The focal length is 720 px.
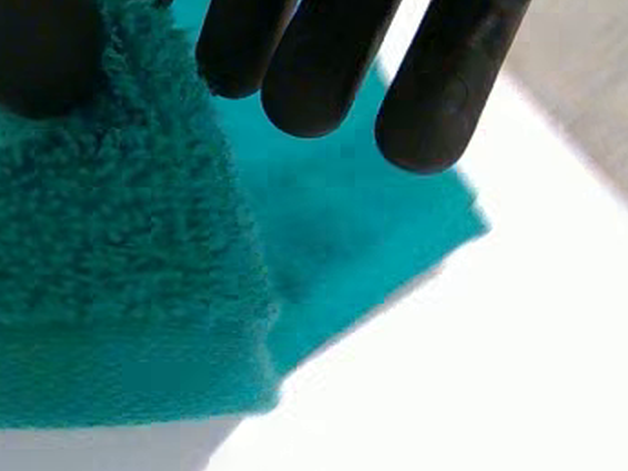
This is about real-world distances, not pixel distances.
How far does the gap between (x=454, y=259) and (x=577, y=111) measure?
12.16 inches

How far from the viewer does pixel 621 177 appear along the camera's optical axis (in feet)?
2.059

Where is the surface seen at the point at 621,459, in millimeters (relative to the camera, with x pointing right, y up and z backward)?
(142, -104, -376)

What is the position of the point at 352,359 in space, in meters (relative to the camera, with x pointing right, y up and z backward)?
(0.013, -0.046, -0.284)

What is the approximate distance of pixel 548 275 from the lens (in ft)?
1.449

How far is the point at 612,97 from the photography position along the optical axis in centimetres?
60.7

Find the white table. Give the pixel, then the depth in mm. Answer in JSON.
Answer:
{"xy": [537, 451], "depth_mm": 333}

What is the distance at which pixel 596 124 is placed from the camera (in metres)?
0.620

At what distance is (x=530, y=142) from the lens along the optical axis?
0.564 metres

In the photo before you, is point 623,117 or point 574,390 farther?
point 623,117

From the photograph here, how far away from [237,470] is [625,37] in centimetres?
50.5

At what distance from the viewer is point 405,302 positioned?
327 mm

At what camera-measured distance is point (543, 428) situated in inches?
13.58

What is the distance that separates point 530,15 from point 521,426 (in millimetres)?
392

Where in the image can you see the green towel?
(84, 270)

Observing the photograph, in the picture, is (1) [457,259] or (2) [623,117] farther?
(2) [623,117]

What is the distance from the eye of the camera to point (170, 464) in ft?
0.679

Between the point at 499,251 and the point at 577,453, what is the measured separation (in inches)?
4.34
